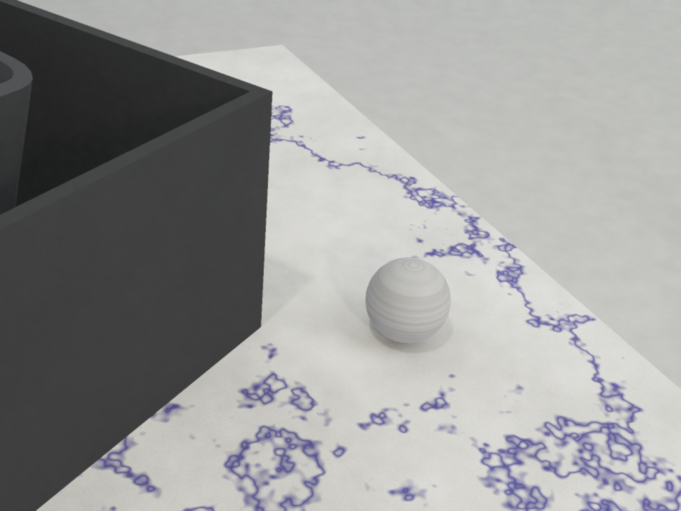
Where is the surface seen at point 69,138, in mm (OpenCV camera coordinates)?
(-130, -56, 432)

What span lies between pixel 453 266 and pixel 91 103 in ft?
0.664

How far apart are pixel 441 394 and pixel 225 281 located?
4.22 inches

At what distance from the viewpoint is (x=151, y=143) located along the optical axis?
0.313 m

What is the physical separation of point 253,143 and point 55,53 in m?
0.117

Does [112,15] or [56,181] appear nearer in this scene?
[56,181]

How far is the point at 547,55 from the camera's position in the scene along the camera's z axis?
118.52 inches

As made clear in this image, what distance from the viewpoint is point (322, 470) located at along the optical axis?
35.5 cm

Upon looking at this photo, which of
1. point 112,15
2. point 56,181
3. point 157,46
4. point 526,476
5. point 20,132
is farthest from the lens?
point 112,15

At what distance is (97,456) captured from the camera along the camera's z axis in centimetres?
34.8

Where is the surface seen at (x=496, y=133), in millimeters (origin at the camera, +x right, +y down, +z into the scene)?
(428, -336, 2474)

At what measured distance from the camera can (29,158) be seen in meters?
0.456

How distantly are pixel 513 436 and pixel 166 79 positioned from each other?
210mm

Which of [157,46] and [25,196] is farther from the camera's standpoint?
[157,46]

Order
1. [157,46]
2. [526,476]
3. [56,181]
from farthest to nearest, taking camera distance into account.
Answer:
[157,46]
[56,181]
[526,476]

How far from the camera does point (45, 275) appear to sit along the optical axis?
0.934ft

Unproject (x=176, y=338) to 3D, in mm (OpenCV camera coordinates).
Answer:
(-67, 34, 365)

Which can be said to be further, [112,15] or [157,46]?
[112,15]

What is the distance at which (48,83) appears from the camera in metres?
0.422

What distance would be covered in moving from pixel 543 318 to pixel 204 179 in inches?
7.77

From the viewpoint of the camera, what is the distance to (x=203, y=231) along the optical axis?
1.160ft

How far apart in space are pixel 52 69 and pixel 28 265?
0.556 feet

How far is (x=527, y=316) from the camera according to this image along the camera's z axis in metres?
0.451
